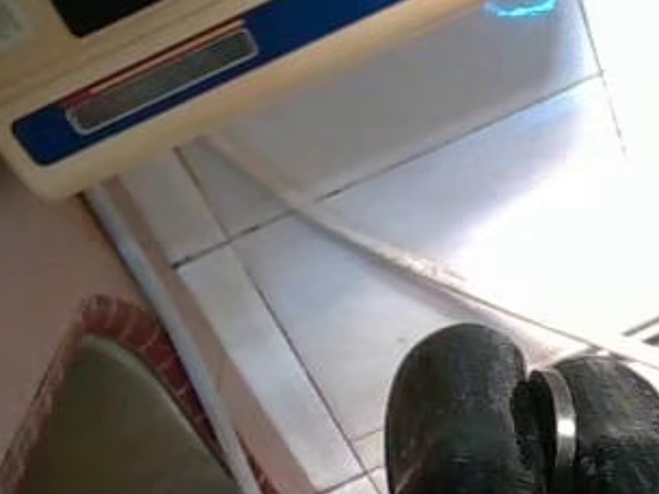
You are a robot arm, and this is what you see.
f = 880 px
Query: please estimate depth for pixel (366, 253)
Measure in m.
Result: Depth: 0.535 m.
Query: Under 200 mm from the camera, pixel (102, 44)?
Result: no
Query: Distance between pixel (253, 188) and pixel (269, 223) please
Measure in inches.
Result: ~0.9 in
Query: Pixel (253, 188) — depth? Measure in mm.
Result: 514 mm or so.
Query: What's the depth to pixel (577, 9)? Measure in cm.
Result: Approximately 49.3 cm.
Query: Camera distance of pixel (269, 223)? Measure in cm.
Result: It's roughly 52.4 cm from the lens.
